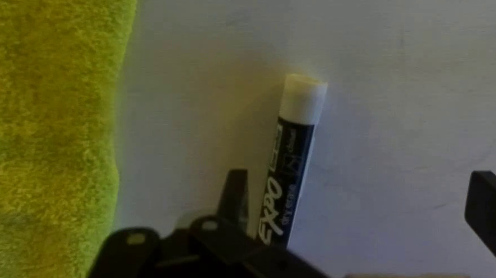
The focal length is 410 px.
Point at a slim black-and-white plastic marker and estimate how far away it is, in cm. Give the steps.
Pixel: (290, 164)
Edges: (272, 156), (307, 164)
Size in the image = √((307 - 272)² + (164 - 156)²) = 36 px
Physical size ≈ 1.6 cm
Distance from the camera = focal length × physical size / size in the image = 410 × 1.6 / 36 = 18.2 cm
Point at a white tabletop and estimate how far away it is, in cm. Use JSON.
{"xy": [397, 119], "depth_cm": 19.1}
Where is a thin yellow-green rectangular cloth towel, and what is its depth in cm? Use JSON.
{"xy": [22, 119], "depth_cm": 16.7}
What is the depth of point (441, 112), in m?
0.192
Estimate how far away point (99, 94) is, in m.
0.164
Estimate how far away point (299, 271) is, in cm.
8.9
